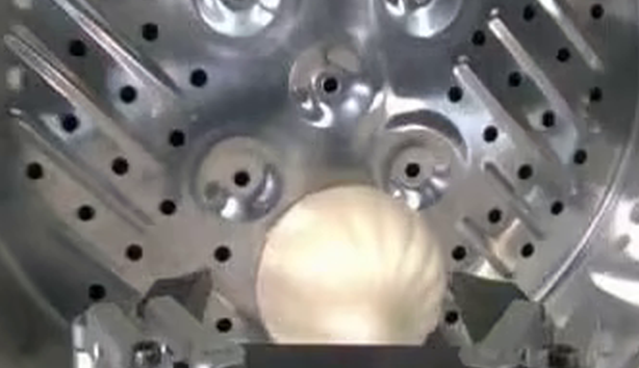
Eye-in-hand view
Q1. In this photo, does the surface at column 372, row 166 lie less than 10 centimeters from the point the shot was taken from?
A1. no

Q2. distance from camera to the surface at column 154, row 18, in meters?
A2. It's roughly 0.230 meters from the lens.

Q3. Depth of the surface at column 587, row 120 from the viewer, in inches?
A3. Roughly 10.8 inches from the viewpoint.

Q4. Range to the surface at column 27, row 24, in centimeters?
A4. Around 21.9 centimeters.

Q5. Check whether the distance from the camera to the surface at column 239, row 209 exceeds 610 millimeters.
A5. no

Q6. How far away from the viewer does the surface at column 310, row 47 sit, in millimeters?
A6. 243 millimeters, roughly.

